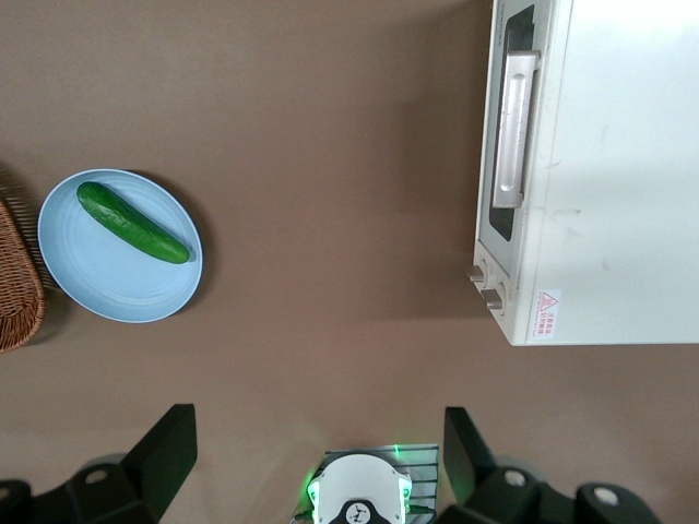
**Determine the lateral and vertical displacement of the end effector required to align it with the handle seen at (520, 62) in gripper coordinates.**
Right by 0.147 meters / up by 0.193 meters.

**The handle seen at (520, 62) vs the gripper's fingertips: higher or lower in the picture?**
Higher.

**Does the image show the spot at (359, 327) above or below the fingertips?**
Above.

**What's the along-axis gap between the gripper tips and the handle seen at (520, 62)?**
0.220 meters.

